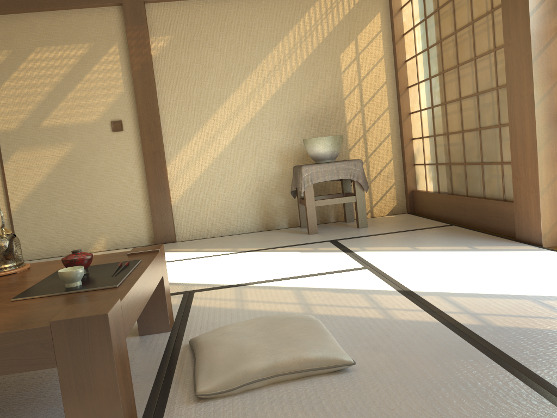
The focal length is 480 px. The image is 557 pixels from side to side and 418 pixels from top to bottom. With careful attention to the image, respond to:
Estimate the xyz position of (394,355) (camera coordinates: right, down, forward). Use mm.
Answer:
(370, 466, 1539)

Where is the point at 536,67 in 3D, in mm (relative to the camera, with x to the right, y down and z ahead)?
(1435, -786, 2687)

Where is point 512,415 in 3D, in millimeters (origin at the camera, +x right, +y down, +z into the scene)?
(551, 486, 1138)

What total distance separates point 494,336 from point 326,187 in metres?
3.24

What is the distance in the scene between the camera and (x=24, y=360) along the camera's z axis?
1.10 metres

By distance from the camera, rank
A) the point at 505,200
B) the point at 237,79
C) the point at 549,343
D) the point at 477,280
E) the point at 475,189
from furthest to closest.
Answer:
the point at 237,79
the point at 475,189
the point at 505,200
the point at 477,280
the point at 549,343

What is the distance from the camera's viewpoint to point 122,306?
125 centimetres

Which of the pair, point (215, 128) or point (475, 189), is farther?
point (215, 128)

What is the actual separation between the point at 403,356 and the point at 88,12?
4.23m

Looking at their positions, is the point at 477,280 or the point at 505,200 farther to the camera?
the point at 505,200

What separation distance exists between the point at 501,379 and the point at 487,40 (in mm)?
2640

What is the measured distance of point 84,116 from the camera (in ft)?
14.7

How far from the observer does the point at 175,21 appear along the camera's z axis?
4482mm

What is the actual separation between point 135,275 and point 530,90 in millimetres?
2386

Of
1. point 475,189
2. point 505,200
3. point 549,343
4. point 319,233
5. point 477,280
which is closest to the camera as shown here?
point 549,343

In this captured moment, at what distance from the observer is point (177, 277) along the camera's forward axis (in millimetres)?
3018

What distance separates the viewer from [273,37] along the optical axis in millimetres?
4589

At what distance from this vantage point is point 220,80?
4.57 m

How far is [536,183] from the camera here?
109 inches

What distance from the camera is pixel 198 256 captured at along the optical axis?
12.1 feet

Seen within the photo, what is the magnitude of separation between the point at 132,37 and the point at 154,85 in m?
0.46

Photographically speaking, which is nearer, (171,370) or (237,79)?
(171,370)

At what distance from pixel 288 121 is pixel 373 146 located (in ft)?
2.89
